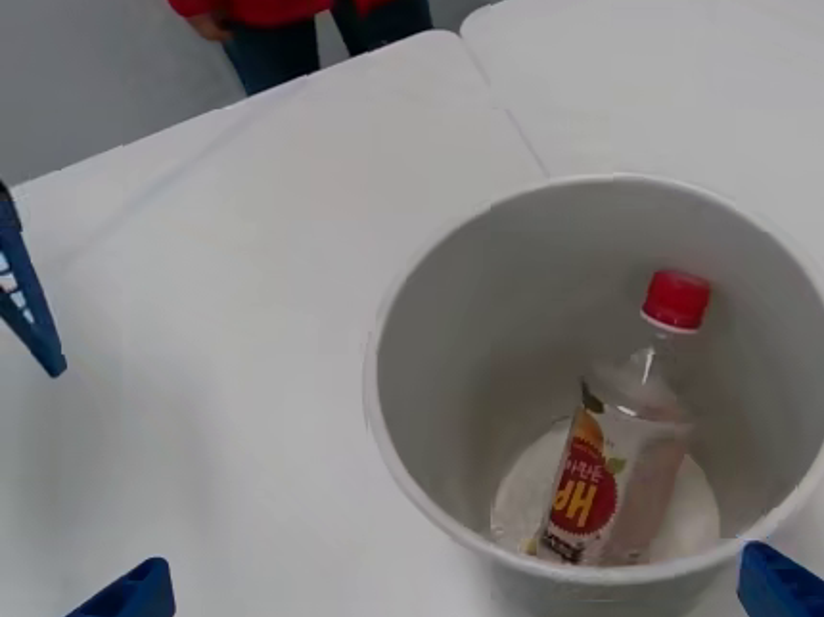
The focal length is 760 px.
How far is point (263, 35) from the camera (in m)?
1.095
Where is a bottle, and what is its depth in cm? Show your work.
Position in the image: (621, 462)
Endpoints: (580, 405), (689, 436)
Apparent span = √((689 - 580)² + (436 - 405)²) = 113 px
Physical span ≈ 6.1 cm
Depth = focal length · physical span / apparent span = 760 · 6.1 / 113 = 41.0 cm
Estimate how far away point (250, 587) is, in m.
0.530
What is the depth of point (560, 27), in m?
0.804
